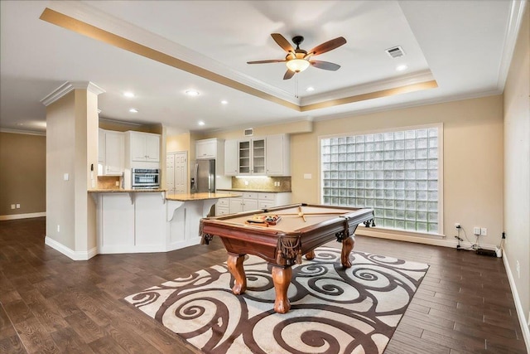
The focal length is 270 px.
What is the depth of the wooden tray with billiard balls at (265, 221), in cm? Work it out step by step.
Endpoints: (246, 221), (280, 219)
Real span ~ 35.3 cm
Span in the image = sqrt((280 - 246)**2 + (221 - 219)**2) = 34 px
Depth = focal length * real span / span in the image = 270 * 35.3 / 34 = 280.3 cm
